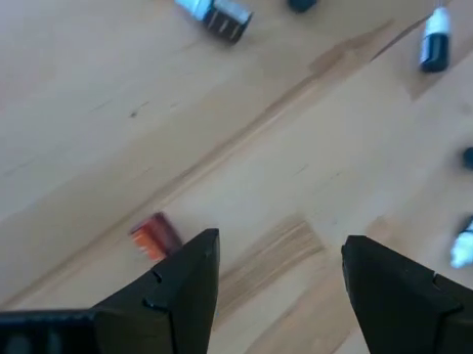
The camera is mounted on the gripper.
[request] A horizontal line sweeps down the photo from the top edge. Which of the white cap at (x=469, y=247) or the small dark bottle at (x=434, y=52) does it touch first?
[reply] the small dark bottle
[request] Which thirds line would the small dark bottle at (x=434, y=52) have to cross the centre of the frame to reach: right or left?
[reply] left
